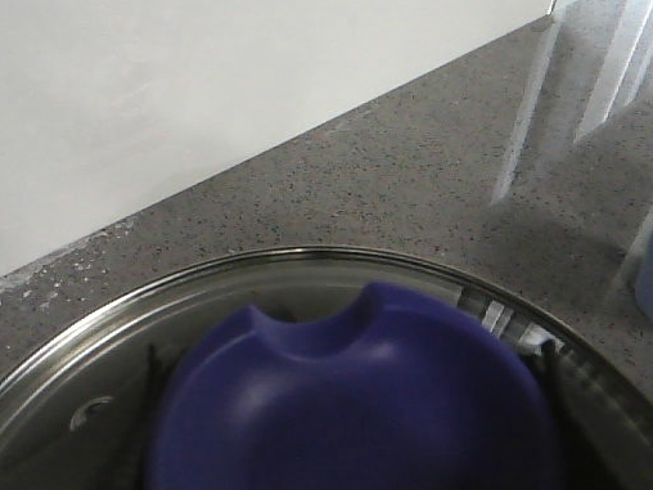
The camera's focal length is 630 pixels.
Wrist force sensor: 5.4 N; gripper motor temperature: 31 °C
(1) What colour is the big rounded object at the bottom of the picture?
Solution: It is a dark blue, leaning towards purple.
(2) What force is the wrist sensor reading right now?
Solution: The wrist force sensor is reading 5.4 N.
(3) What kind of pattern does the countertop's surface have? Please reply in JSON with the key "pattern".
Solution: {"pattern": "speckled"}
(4) Estimate depth: pixel <586, 14>.
Solution: Approximately 66.3 cm
(5) what depth is the blue knob near <357, 428> at
Solution: Approximately 9.5 cm
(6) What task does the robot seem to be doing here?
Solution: The task isn't clear from this one photo, but the camera is close to a rounded object above a shiny, metal-rimmed circular surface, so it may be handling a lid or pot.
